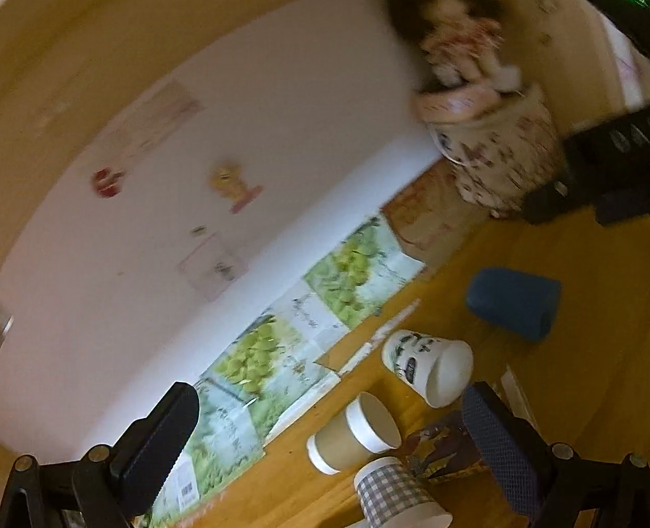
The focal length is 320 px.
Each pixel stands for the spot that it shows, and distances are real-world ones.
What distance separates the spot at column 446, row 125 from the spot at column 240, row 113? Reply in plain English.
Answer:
Somewhere around 29.1 cm.
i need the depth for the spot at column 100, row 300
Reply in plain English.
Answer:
Depth: 33.3 cm.
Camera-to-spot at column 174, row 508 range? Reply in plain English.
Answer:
The camera is 36.7 cm from the spot at column 174, row 508.
